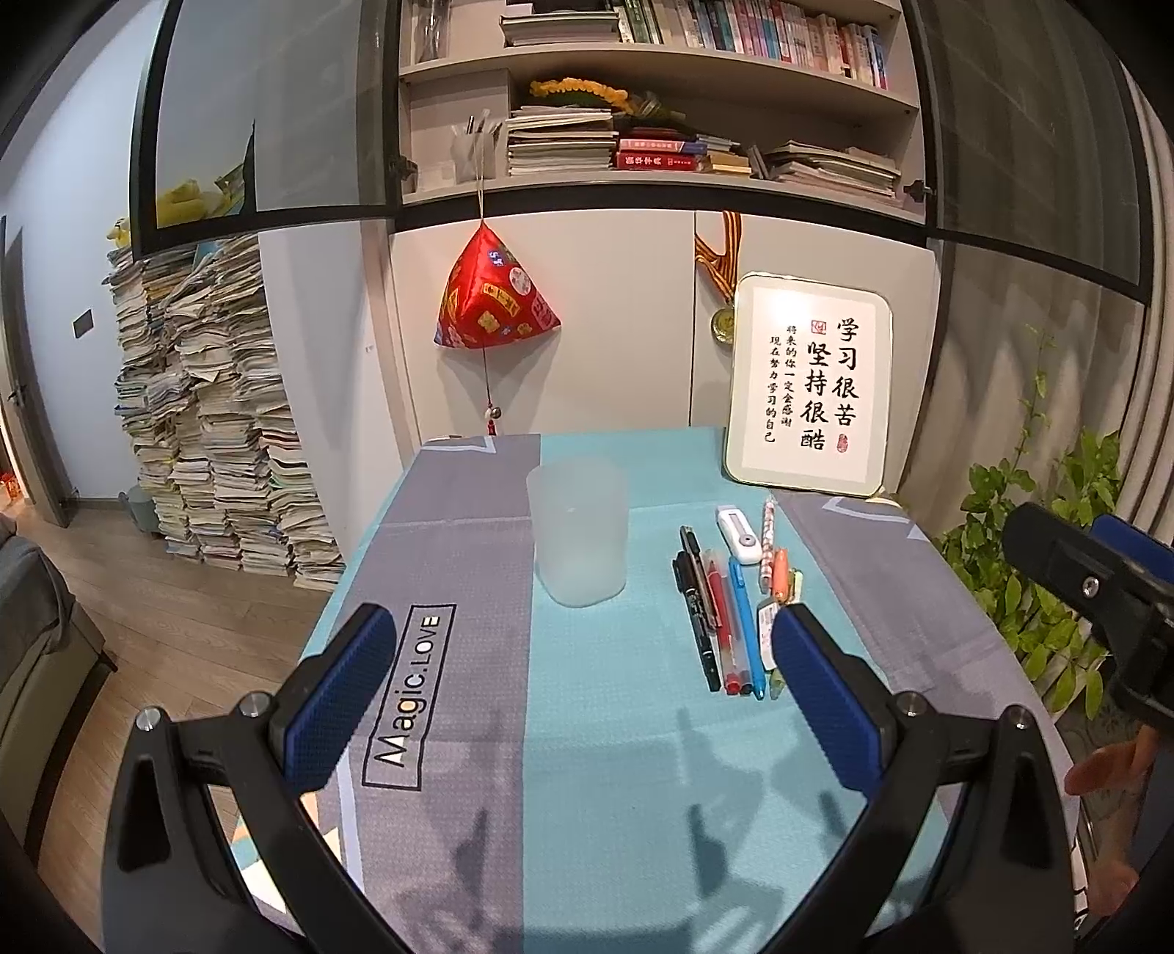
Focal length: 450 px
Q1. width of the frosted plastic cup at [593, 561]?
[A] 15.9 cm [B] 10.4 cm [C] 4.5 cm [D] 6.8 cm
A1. [D] 6.8 cm

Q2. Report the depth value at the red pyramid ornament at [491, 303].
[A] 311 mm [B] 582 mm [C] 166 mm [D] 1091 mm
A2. [B] 582 mm

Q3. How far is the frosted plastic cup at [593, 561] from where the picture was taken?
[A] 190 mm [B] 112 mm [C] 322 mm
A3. [C] 322 mm

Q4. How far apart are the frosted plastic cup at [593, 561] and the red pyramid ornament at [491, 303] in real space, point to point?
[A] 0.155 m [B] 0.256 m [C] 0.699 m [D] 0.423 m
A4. [D] 0.423 m

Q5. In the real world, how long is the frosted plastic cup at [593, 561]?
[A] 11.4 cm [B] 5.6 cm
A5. [A] 11.4 cm

